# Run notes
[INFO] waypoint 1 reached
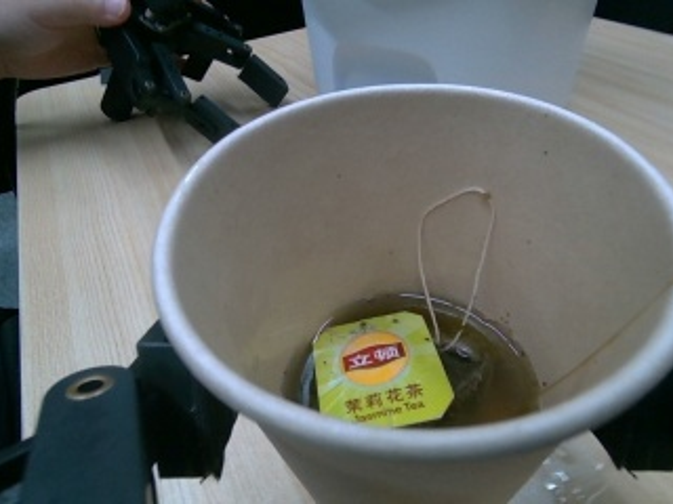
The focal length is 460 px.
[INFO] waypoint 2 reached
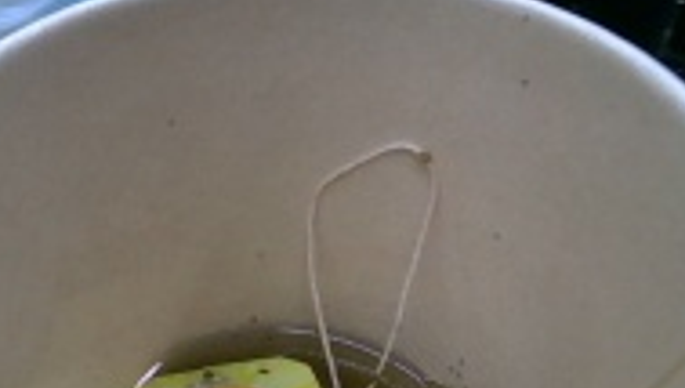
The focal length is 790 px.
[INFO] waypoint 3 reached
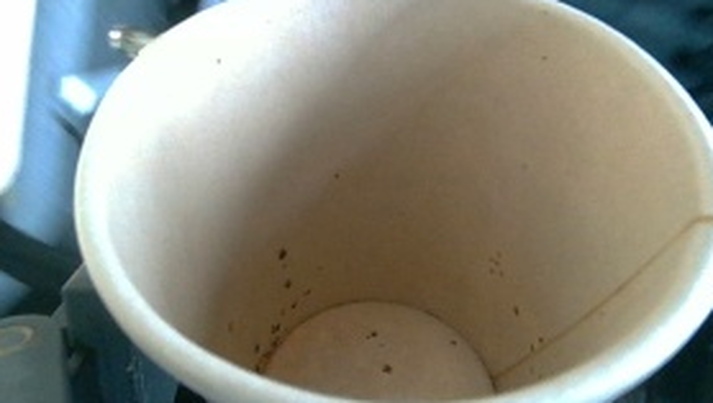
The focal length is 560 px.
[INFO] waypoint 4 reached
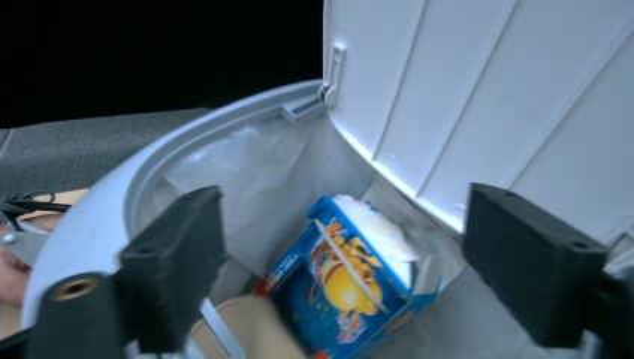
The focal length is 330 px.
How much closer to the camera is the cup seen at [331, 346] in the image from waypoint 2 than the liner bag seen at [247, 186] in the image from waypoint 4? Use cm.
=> 5.4
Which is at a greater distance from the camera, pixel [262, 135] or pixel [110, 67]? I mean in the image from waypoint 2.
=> pixel [262, 135]
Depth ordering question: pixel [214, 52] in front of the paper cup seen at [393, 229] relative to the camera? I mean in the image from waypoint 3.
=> yes
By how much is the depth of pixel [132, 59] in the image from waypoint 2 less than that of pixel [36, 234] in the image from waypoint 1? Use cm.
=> 19.0
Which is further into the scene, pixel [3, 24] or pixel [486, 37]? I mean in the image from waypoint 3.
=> pixel [3, 24]
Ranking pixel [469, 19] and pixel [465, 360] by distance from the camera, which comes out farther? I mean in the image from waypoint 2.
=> pixel [465, 360]
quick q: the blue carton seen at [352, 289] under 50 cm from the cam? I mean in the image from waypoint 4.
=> yes
